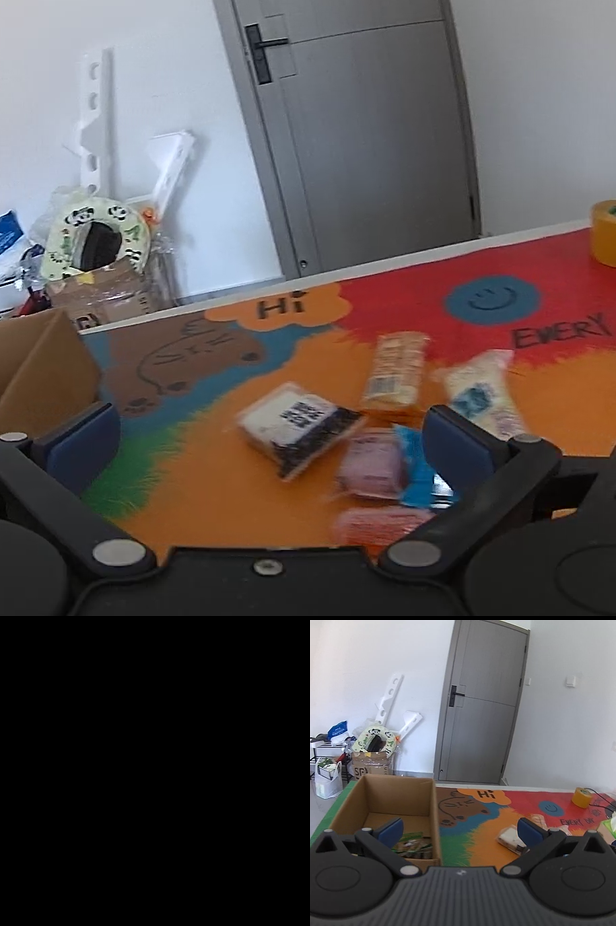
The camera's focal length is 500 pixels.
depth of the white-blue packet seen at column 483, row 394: 307mm
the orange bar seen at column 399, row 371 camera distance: 361mm
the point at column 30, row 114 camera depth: 1663mm
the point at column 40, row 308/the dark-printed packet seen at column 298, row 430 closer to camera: the dark-printed packet seen at column 298, row 430
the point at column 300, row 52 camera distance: 1672mm
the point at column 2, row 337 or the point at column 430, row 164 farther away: the point at column 430, row 164
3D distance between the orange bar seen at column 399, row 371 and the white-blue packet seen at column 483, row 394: 72mm
